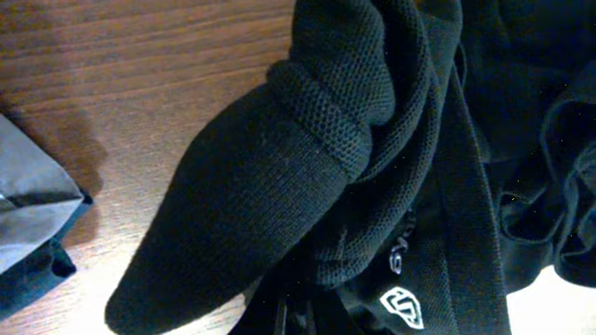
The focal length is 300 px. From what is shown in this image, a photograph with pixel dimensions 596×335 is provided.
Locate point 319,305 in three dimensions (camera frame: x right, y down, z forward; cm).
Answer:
(0.4, 2.9, 6.4)

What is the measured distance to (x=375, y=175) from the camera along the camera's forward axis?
0.08 m

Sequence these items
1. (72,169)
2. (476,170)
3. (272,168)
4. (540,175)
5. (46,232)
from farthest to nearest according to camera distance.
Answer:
(540,175)
(72,169)
(46,232)
(476,170)
(272,168)

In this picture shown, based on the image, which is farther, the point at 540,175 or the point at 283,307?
the point at 540,175

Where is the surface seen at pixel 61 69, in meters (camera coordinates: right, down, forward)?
(-0.112, -0.047, 0.141)

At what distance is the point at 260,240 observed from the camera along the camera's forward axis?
0.217 ft

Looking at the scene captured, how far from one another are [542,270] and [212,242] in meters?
0.29

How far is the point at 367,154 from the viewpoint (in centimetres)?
6.8

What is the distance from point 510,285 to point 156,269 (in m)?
0.26

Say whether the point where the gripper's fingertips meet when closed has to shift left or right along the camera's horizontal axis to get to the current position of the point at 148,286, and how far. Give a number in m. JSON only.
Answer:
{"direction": "left", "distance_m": 0.035}

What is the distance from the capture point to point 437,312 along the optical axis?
0.11 metres

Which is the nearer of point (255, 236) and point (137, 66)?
point (255, 236)

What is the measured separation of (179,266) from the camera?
0.07m

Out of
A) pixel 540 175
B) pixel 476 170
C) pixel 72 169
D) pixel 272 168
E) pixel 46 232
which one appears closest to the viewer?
pixel 272 168

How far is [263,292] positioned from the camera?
7.1 cm

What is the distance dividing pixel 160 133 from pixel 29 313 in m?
0.14

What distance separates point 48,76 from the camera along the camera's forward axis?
0.462 ft

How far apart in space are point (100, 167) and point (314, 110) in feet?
0.47

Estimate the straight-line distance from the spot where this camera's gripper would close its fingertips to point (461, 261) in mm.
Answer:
56

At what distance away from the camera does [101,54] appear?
14.2cm

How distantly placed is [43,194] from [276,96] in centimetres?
13.6

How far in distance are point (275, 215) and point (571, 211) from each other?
0.763 feet

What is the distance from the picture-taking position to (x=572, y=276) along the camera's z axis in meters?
0.23

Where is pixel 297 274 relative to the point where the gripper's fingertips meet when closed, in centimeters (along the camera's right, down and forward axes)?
(0.1, -0.6, -1.7)

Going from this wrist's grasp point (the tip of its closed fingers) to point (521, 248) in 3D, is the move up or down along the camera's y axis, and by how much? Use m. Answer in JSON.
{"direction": "down", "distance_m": 0.025}

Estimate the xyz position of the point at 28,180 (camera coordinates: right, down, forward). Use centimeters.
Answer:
(-12.1, 0.5, 13.3)

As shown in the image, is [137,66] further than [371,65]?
Yes
